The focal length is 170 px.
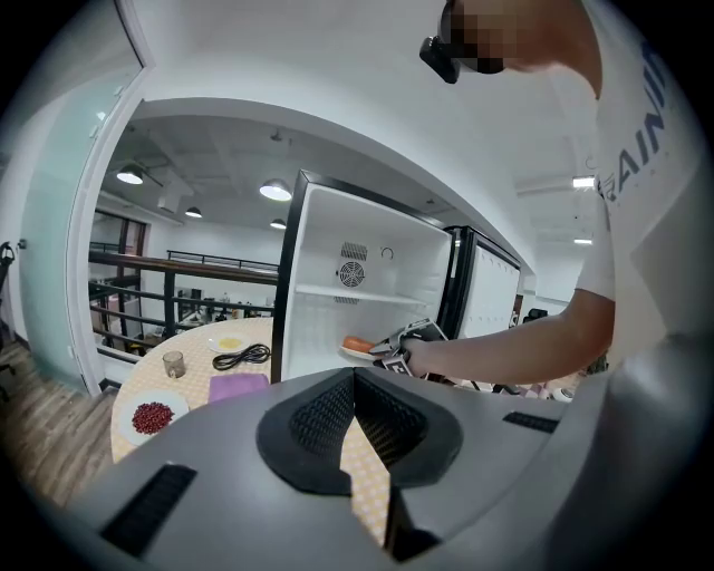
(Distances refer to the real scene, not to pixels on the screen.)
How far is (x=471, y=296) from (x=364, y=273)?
315mm

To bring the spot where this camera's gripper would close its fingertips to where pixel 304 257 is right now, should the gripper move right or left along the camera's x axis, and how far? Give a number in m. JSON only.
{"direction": "left", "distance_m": 0.149}

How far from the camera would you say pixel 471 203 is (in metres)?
1.510

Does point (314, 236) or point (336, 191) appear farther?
point (314, 236)

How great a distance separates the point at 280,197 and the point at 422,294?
2.569 metres

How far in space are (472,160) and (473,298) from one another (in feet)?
7.386

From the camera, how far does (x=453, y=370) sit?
9.38 inches

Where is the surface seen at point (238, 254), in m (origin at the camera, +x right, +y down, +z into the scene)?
(-3.631, -0.962, 4.594)

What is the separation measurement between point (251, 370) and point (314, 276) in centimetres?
30.5

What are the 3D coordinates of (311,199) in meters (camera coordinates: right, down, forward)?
(-0.078, -0.157, 0.280)

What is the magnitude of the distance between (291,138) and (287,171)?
0.890m

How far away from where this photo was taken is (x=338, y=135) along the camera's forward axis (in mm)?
951

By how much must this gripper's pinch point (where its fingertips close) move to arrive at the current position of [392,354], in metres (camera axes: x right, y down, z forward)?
(0.070, 0.090, 0.223)

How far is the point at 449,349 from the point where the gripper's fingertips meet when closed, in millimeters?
215

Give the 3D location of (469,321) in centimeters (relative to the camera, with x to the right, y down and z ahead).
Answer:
(29.2, 9.3, 37.9)

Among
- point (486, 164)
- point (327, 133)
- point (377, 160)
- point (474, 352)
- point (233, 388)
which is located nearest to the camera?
point (474, 352)

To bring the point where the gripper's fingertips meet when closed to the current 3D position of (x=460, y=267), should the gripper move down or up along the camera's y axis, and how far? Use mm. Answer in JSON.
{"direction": "up", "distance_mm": 97}

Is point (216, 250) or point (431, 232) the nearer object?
point (431, 232)

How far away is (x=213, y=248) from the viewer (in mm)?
4214

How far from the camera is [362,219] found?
0.357 m

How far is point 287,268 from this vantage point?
0.882 feet

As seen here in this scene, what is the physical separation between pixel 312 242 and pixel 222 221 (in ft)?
18.862

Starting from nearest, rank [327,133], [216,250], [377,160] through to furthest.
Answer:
[327,133], [377,160], [216,250]

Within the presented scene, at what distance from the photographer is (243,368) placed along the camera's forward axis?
36.0 centimetres

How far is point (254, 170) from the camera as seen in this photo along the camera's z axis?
2.600m

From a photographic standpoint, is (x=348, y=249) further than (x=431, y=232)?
Yes

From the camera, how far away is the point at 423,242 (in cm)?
41.8
